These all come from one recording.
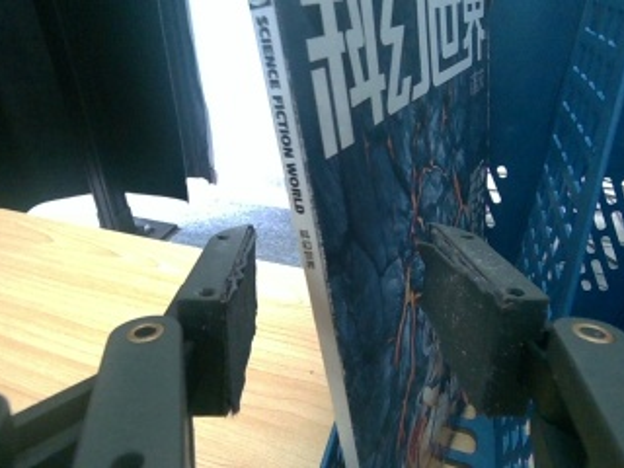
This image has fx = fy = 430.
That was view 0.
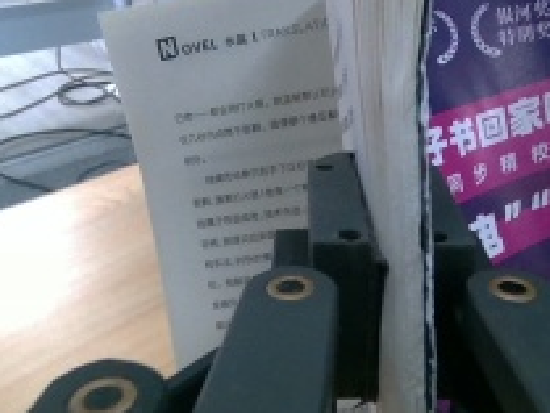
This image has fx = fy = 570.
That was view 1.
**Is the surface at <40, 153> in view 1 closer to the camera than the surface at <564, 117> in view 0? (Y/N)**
N.

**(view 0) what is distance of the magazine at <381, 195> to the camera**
Approx. 4.8 inches.

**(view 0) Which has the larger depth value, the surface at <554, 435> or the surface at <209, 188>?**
The surface at <209, 188>.

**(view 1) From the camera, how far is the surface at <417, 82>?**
Approx. 2.9 inches.

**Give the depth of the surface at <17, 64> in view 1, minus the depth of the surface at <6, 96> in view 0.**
42.3 inches.

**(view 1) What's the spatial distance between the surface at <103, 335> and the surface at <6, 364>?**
Approx. 2.0 inches.

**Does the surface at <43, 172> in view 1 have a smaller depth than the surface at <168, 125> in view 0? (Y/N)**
N.

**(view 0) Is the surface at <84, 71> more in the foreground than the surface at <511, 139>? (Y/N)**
N.

